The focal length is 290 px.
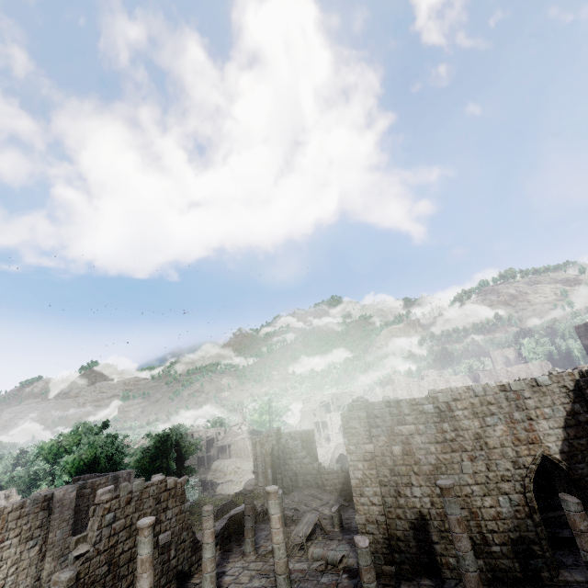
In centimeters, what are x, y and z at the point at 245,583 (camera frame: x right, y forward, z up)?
(-219, 1335, -1316)

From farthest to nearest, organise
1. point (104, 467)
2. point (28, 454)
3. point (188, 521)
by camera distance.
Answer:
point (28, 454)
point (104, 467)
point (188, 521)

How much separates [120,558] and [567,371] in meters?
20.9

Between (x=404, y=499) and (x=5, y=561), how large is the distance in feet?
76.4

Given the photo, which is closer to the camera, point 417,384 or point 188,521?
point 188,521

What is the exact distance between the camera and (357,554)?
10.9 m

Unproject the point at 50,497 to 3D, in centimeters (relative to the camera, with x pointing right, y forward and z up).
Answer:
(-1665, 2006, -1389)

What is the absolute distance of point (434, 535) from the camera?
490 inches

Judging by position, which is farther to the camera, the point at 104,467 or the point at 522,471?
the point at 104,467

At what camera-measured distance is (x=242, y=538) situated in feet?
60.2

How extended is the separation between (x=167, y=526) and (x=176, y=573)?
2.19 meters

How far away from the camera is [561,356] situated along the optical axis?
197 feet

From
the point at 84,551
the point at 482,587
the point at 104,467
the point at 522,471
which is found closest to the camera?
the point at 482,587

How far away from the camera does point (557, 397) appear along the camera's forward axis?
1223cm

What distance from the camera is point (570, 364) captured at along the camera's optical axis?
198ft

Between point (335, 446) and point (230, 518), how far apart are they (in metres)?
31.5

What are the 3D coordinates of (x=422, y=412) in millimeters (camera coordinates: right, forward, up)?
(6069, 13922, -5591)

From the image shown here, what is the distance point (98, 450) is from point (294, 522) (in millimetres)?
25862

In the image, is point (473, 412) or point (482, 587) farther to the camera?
point (473, 412)

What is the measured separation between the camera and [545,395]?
12.4 m

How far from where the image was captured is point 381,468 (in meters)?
13.8

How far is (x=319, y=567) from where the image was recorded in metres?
13.6

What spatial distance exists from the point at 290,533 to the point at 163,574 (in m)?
7.05
